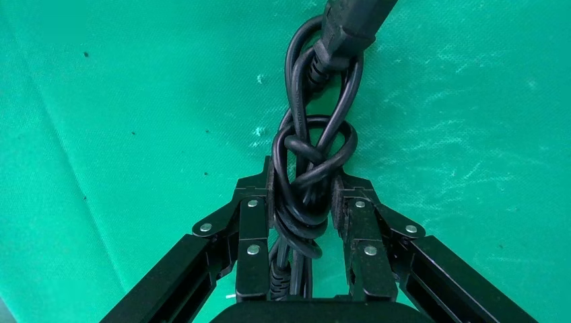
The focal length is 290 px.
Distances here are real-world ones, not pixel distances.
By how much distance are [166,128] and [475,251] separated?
0.21 meters

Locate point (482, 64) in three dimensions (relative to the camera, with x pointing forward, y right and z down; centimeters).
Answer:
(14.7, 10.0, -5.1)

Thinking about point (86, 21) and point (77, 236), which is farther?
point (77, 236)

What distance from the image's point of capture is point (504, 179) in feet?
0.55

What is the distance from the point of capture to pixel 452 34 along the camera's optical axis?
0.14 m

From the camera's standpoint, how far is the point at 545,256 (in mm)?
185

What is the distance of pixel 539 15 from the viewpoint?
0.14 m

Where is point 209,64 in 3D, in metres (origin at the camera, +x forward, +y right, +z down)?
(0.163, -0.043, -0.056)

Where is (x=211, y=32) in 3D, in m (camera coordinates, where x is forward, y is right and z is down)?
(0.156, -0.040, -0.071)

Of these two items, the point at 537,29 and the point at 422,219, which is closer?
the point at 537,29

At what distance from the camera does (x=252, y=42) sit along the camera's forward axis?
6.11 inches

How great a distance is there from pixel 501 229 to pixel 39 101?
0.30 m

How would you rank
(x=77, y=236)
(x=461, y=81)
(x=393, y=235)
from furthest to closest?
1. (x=77, y=236)
2. (x=461, y=81)
3. (x=393, y=235)

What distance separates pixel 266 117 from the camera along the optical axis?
17.1 centimetres

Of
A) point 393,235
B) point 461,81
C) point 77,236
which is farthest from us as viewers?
point 77,236

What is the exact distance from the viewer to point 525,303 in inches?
7.95

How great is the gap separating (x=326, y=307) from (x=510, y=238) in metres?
0.17

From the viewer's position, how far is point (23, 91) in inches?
7.27

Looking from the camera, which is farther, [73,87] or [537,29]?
[73,87]

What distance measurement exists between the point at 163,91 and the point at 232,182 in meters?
0.07

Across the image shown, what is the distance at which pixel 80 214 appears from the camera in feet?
0.71

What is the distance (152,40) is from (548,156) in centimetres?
22.9

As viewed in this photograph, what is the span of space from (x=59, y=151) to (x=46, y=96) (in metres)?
0.04
